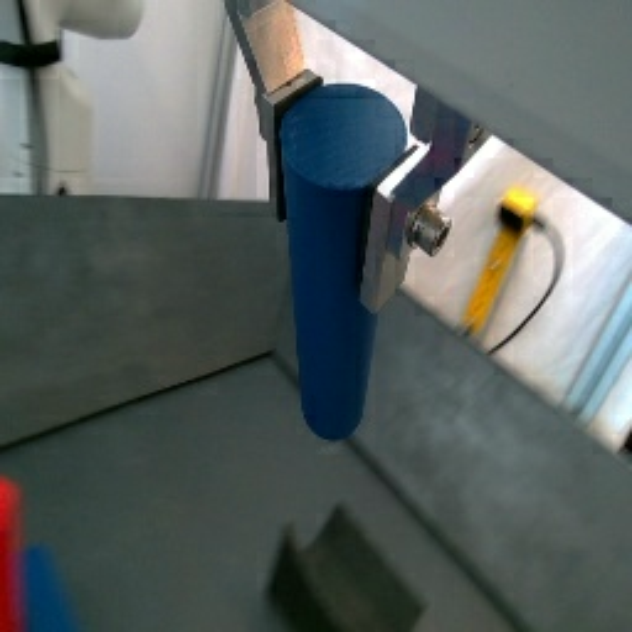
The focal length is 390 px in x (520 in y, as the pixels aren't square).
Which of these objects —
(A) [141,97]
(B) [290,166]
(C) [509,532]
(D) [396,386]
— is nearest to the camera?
(B) [290,166]

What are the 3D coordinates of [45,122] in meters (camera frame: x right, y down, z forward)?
(-0.360, -0.202, 0.524)

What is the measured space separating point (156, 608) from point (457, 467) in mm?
388

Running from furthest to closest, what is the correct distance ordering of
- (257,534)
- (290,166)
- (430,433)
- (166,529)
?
(430,433)
(257,534)
(166,529)
(290,166)

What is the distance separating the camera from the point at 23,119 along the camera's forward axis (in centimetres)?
51.4

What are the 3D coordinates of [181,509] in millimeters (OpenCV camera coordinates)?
(-139, 157, 420)

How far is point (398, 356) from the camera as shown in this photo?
0.609 meters

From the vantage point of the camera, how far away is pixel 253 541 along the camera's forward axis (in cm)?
42.1

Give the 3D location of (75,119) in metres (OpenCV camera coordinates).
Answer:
(-0.342, -0.219, 0.562)

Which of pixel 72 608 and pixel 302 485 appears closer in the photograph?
pixel 72 608

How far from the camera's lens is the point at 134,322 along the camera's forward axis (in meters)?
0.512

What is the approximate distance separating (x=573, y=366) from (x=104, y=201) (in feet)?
2.281

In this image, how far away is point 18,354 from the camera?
16.42 inches

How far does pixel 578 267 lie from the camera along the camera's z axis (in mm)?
568

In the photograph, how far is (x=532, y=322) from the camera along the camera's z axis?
61.3 cm

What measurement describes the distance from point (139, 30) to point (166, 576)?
0.875 m

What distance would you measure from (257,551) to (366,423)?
231 millimetres

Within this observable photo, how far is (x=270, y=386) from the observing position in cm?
62.3

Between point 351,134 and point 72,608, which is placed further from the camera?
point 72,608

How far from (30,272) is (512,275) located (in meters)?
0.677

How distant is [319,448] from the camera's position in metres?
0.558

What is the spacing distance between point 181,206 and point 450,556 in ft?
1.723

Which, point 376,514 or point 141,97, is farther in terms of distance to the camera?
point 141,97
